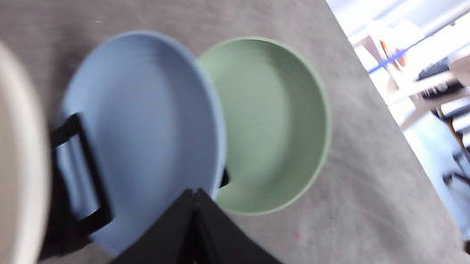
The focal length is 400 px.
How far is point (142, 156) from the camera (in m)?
0.38
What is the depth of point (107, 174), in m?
0.40
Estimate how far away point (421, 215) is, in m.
0.77
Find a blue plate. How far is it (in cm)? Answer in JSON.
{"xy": [144, 98], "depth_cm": 37.8}
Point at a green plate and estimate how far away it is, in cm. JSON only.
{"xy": [270, 91], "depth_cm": 45.0}
